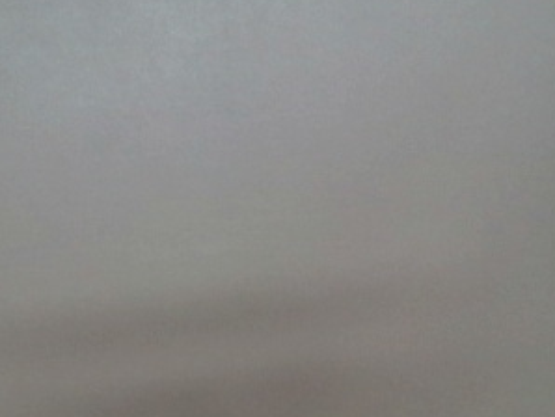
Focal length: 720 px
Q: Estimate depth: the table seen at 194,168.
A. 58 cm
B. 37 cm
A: A
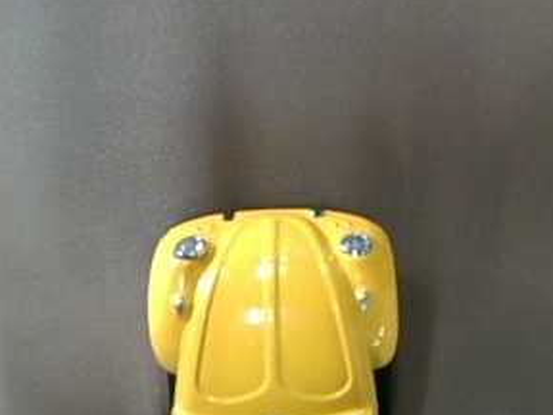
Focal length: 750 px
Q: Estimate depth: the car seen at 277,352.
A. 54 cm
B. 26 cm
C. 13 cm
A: C
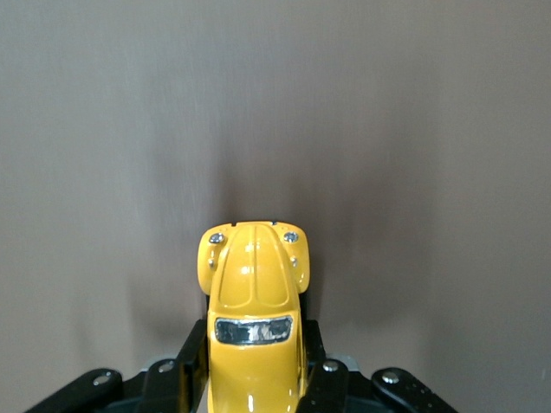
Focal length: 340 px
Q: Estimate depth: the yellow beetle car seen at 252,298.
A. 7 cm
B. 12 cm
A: B
